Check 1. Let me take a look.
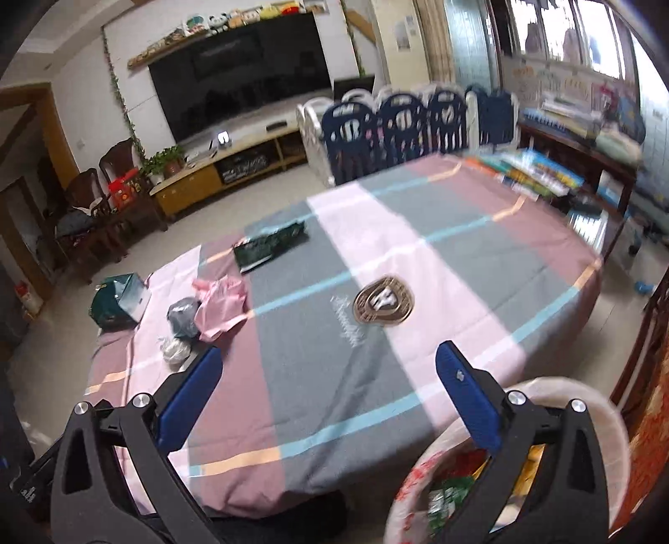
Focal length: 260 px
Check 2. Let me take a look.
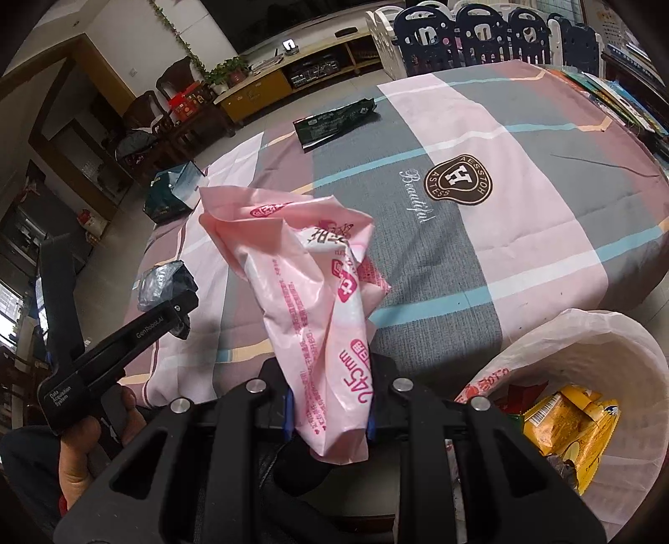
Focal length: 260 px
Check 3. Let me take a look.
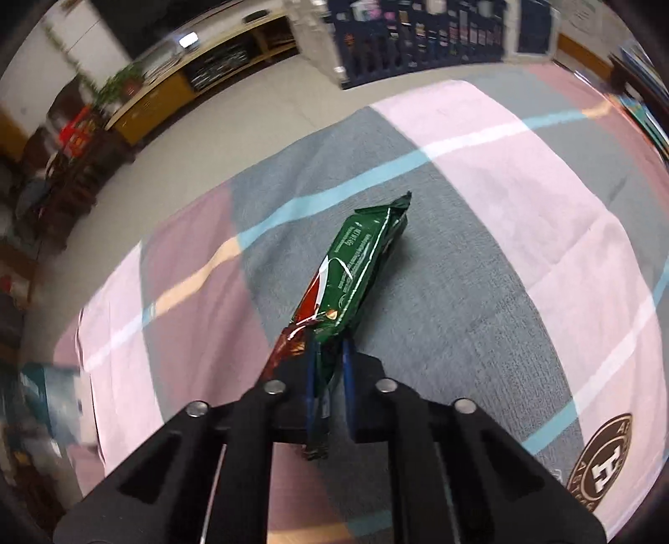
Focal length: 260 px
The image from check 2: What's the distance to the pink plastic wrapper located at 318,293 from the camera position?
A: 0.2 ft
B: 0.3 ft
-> B
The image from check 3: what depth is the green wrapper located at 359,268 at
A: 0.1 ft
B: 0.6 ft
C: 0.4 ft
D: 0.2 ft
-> C
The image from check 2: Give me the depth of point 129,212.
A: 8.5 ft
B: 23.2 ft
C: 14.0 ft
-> A
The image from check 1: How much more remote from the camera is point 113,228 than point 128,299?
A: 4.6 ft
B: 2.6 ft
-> A
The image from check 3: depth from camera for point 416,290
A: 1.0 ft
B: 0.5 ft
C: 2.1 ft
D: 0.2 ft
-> B
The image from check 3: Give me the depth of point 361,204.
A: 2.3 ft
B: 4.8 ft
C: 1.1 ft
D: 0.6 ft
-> D
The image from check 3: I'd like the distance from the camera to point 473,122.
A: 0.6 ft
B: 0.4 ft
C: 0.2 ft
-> A
